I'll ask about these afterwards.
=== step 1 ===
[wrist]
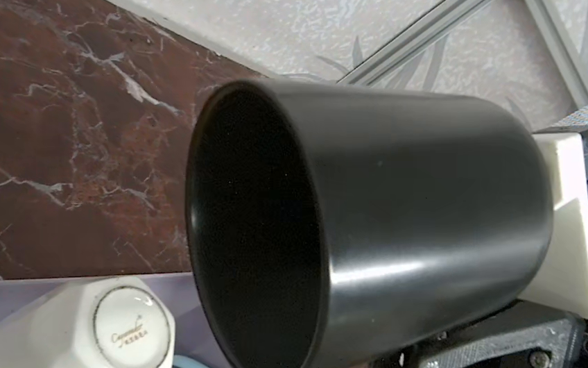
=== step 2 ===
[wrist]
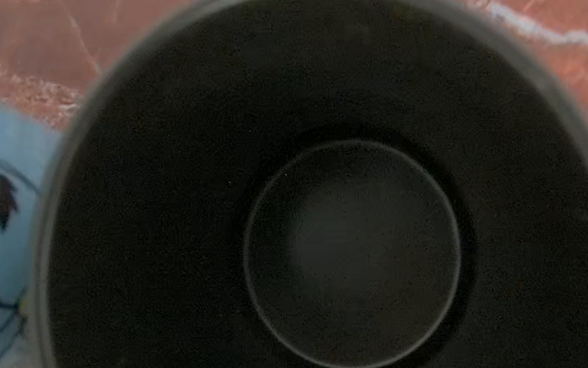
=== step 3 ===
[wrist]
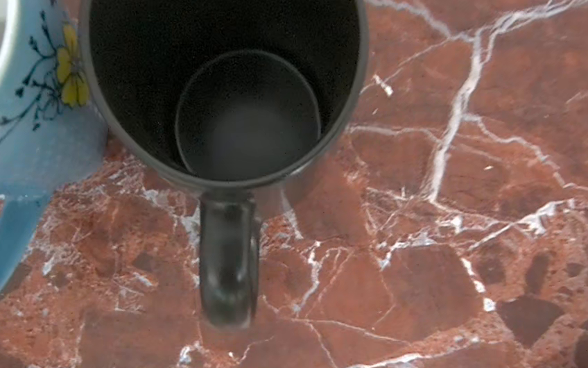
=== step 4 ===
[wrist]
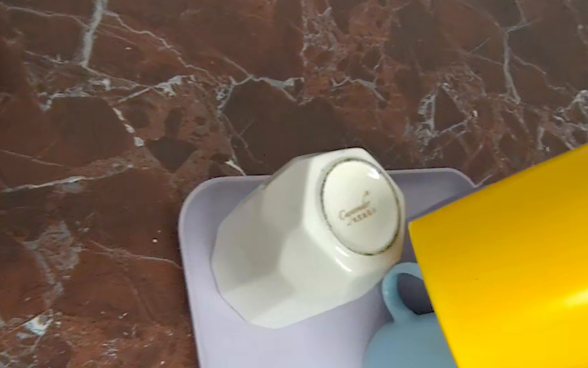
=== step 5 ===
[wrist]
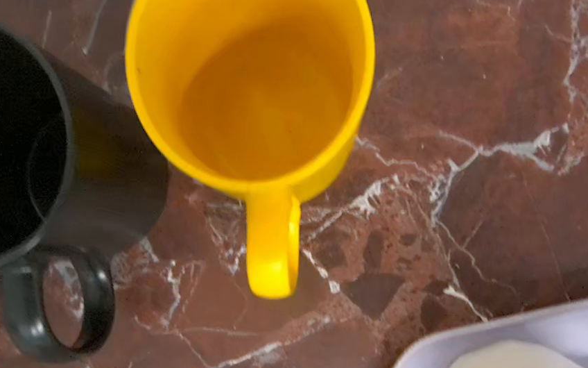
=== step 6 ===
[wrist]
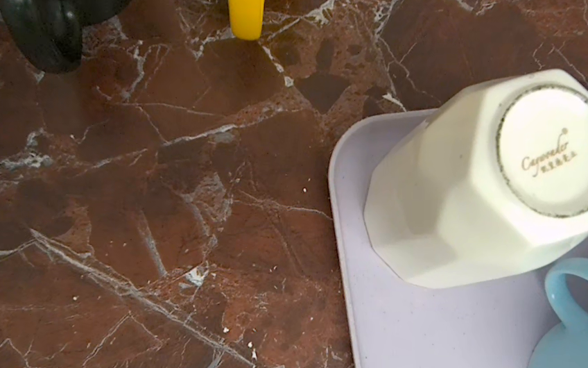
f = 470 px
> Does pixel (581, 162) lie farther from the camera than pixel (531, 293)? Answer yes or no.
no
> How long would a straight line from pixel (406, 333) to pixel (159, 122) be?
182 millimetres
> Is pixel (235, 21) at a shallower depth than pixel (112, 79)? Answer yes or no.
yes
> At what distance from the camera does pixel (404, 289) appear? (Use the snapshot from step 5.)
242 millimetres
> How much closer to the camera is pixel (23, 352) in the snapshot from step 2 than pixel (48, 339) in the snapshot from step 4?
167 millimetres
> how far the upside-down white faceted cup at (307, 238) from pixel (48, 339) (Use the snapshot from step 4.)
155 millimetres
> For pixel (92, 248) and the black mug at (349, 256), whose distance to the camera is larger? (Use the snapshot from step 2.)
the black mug at (349, 256)
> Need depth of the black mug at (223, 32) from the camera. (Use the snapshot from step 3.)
212 millimetres
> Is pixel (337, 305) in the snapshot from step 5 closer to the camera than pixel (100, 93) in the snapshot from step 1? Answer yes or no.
yes
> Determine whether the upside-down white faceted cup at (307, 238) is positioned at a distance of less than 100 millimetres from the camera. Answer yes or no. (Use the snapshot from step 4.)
no
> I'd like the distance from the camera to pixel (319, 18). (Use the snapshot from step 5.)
196 millimetres
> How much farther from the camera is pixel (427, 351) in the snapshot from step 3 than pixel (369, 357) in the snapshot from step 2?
74 millimetres
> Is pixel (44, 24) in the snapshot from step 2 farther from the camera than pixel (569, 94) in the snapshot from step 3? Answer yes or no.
no
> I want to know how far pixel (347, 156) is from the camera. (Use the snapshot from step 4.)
232 millimetres
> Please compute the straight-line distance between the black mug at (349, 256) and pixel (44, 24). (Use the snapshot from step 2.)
132 millimetres
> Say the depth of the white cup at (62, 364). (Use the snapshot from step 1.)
216 millimetres
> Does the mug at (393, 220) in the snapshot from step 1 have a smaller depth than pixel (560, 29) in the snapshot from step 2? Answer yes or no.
yes
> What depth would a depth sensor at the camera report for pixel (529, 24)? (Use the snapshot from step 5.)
253 millimetres
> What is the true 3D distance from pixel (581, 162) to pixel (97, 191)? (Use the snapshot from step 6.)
235 millimetres
